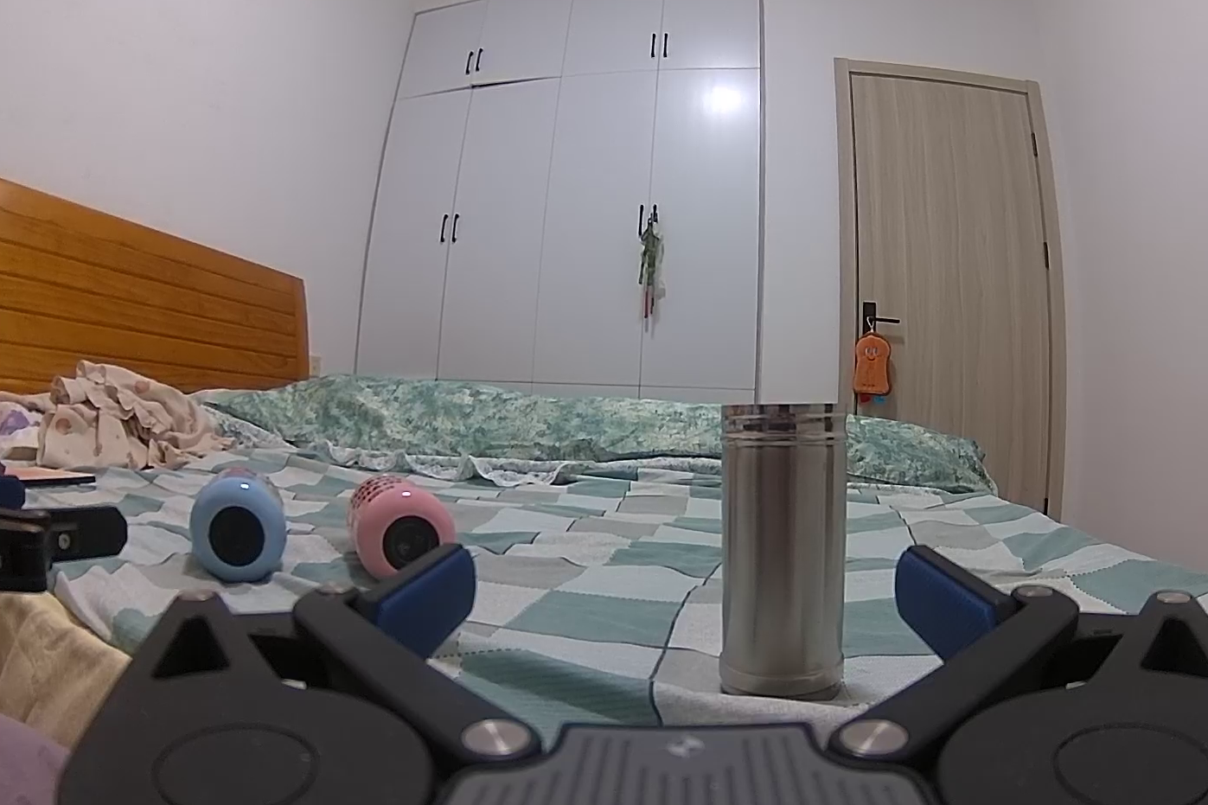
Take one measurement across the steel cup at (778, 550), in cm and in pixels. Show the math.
Actual size ≈ 6.1 cm
Edges: (722, 550), (846, 551)
Size in pixels = √((846 − 722)² + (551 − 550)²) = 124 px
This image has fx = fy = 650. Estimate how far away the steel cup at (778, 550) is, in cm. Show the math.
Distance from the camera = focal length × actual size ÷ size in pixels = 650 × 6.1 ÷ 124 = 32.0 cm
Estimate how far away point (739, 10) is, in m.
2.505
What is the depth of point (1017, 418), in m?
2.292
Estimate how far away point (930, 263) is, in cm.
236.0
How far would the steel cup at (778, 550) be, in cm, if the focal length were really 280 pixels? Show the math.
Distance from the camera = focal length × actual size ÷ size in pixels = 280 × 6.1 ÷ 124 = 13.8 cm
